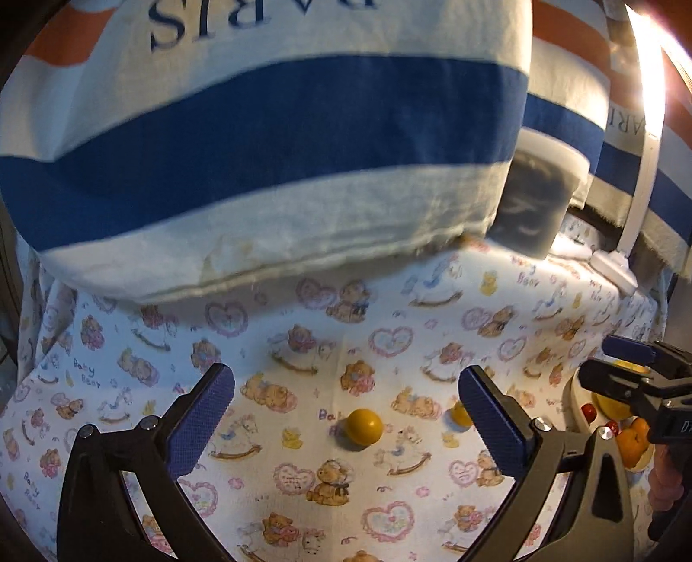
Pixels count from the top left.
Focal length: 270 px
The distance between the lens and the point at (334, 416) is 20.0 centimeters.
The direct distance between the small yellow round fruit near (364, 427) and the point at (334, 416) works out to 3.6 centimeters.
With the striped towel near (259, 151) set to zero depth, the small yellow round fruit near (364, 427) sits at 6.7 centimeters.
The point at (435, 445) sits 18.4 centimeters from the camera.
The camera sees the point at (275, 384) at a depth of 21.0 centimeters.
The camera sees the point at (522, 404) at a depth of 22.5 centimeters.
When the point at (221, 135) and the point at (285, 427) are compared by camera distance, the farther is the point at (285, 427).
